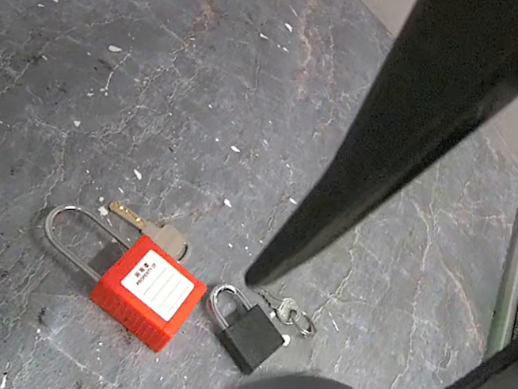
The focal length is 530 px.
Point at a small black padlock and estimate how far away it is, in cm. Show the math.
Pixel: (250, 339)
Endpoints: (211, 289), (267, 357)
Size in the image = √((267 - 211)² + (357 - 289)²) = 88 px
Real size ≈ 5.0 cm
Distance = focal length × real size / size in the image = 530 × 5.0 / 88 = 30.1 cm
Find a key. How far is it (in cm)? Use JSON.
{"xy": [166, 236], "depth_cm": 32.1}
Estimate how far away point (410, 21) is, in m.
0.086
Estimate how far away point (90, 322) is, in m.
0.271
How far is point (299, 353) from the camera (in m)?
0.341
